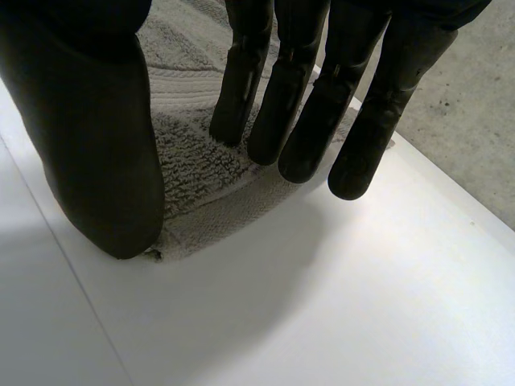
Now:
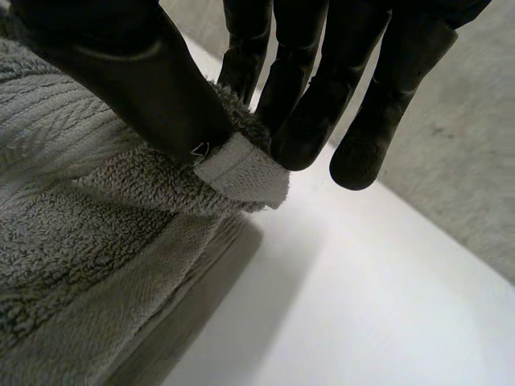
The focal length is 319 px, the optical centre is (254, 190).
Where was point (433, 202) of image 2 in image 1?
out of view
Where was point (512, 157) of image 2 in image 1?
out of view
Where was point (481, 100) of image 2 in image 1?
out of view
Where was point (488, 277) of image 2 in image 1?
out of view
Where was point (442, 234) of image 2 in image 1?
out of view
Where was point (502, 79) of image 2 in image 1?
out of view
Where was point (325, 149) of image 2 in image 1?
[455, 186]
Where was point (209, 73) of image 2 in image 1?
hidden
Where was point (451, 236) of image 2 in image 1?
out of view
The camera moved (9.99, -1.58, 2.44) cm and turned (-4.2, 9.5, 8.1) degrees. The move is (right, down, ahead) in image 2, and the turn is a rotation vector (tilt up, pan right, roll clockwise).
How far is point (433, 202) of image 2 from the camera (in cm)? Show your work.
Match in image 1: out of view, so can't triangulate
Estimated depth ≈ 46.8 cm
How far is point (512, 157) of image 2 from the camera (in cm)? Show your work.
Match in image 1: out of view, so can't triangulate
Estimated depth ≈ 41.1 cm
